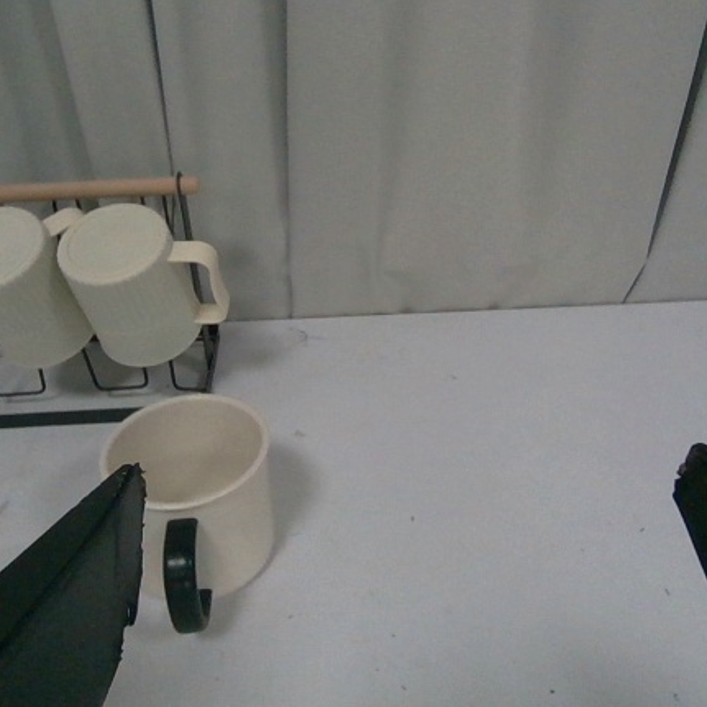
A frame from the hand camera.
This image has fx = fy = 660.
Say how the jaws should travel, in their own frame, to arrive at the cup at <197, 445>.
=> 9.6 cm to the left, 21.3 cm down, 25.1 cm forward
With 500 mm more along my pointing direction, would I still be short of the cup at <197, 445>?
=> nope
